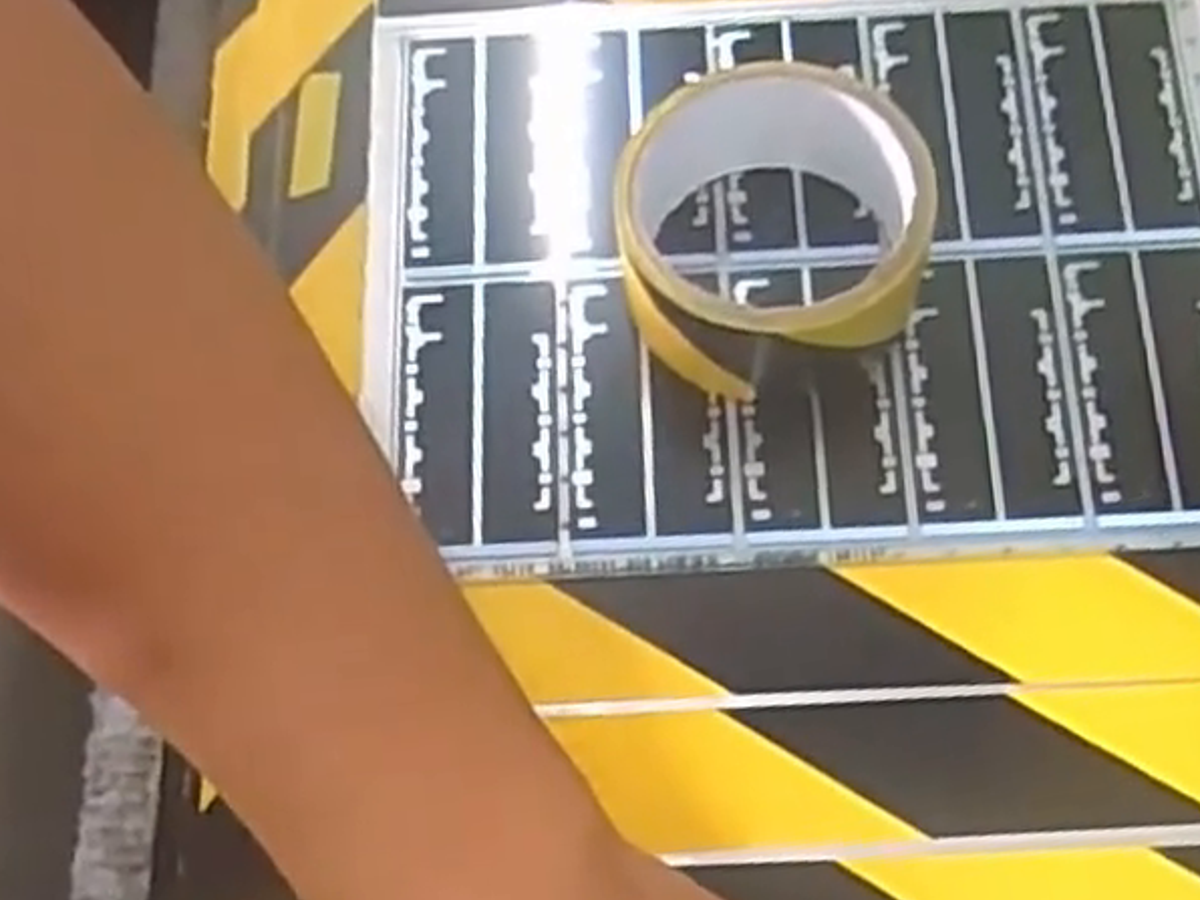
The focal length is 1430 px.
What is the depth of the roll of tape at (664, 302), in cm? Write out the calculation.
Edge pixels: (748, 65), (748, 400)
Real span ≈ 9.8 cm
Span in the image = 400 - 65 = 335 px
Depth = focal length · real span / span in the image = 1430 · 9.8 / 335 = 41.8 cm
